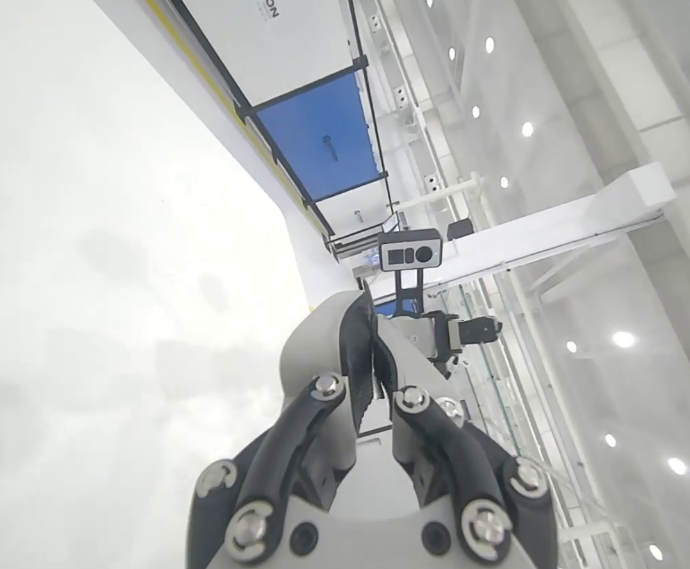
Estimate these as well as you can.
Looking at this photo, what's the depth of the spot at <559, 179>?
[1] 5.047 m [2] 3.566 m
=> 2
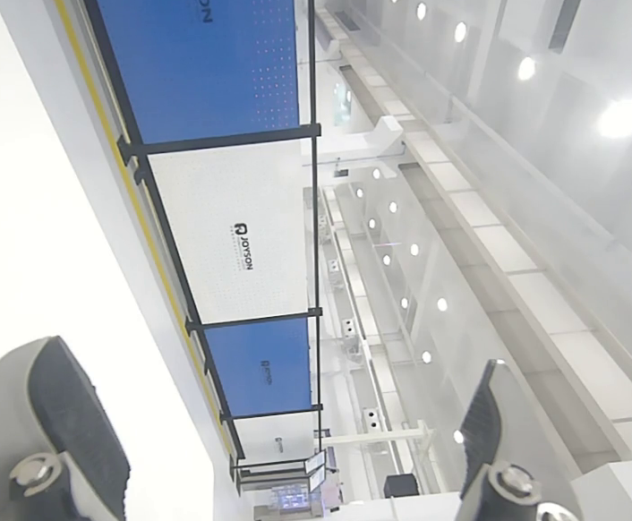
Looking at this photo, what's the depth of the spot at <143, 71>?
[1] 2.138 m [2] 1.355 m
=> 1
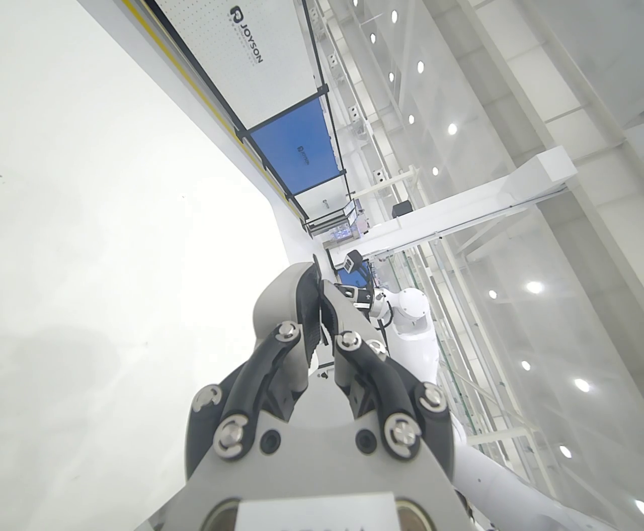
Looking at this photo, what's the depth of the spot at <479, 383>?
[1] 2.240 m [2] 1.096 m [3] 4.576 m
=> 3
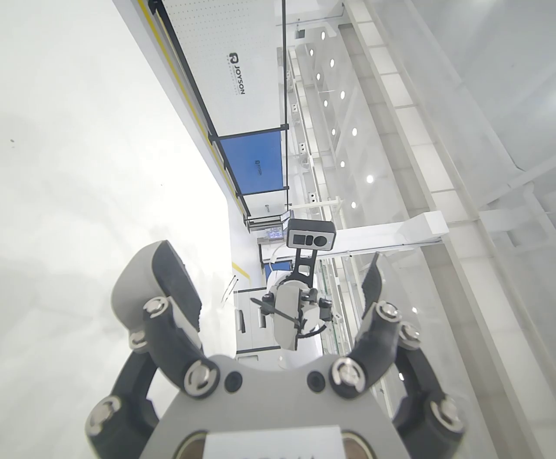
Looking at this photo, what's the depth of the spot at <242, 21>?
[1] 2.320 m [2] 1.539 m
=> 2
